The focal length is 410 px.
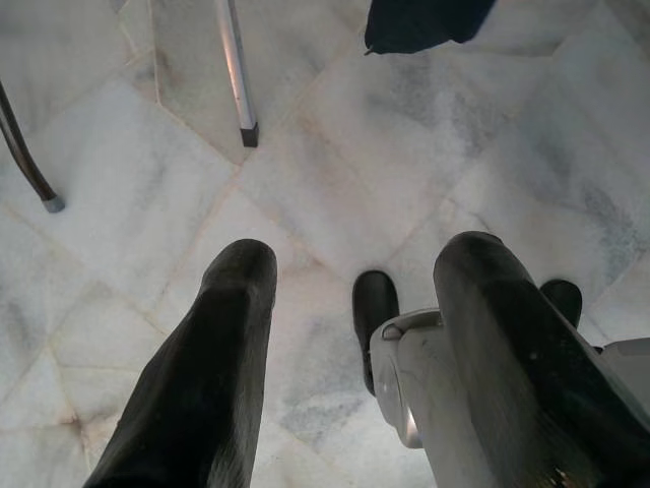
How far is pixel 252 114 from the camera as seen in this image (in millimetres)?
593

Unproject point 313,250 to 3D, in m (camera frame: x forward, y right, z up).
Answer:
(0.630, -0.021, -0.007)

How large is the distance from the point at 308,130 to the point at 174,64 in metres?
0.235

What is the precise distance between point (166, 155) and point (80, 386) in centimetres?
39.7

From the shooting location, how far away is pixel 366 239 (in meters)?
0.626

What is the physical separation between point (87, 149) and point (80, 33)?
0.185 metres

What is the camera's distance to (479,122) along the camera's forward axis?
61.4cm

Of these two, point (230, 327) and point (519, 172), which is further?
point (519, 172)

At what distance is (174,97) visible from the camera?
0.634 m

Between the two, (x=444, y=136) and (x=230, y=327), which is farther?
(x=444, y=136)

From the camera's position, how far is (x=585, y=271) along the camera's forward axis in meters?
0.612

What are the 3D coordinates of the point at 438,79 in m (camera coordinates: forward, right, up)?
(0.616, 0.169, 0.251)

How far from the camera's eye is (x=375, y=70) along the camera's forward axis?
2.035 ft

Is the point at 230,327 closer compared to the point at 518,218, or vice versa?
the point at 230,327

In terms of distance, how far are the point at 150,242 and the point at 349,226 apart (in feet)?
1.029

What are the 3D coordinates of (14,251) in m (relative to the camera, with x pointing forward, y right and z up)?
(0.653, -0.504, -0.009)

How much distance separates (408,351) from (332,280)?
363 mm

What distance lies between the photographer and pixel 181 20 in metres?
0.631

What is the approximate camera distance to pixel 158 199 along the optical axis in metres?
0.639

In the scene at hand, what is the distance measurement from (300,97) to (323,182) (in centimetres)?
13.6

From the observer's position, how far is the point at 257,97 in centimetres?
62.9
